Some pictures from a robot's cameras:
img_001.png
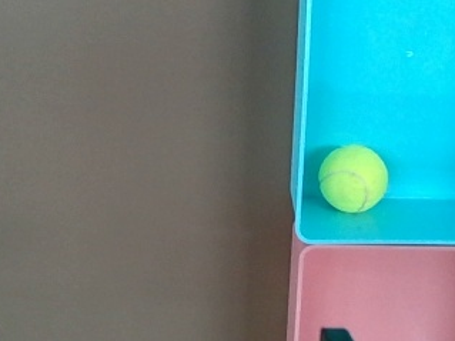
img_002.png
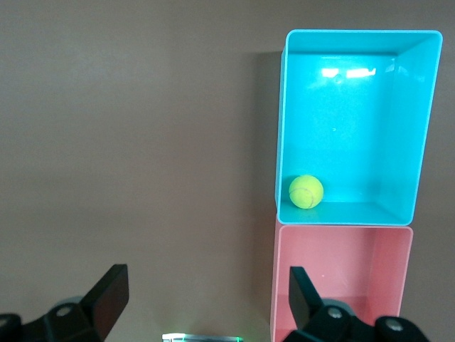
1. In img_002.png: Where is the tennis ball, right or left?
Right.
